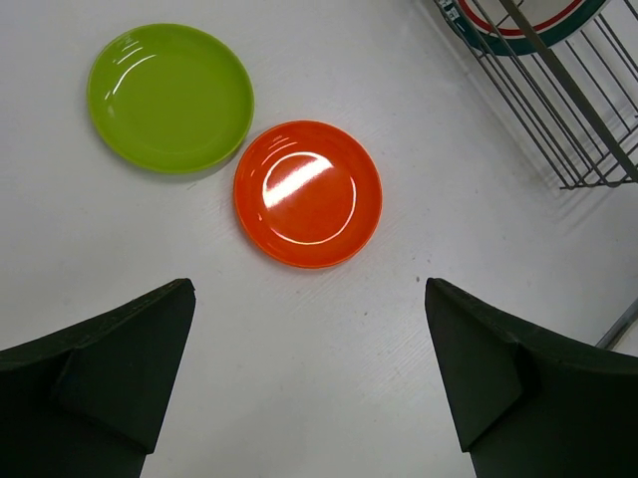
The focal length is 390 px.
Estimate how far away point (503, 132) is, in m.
0.472
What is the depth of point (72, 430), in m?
0.079
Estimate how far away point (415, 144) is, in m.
0.441
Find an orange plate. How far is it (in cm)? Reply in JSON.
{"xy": [309, 199], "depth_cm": 39.7}
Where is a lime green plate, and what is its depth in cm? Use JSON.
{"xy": [171, 102], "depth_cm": 37.8}
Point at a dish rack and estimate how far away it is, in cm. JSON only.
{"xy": [570, 92], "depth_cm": 36.6}
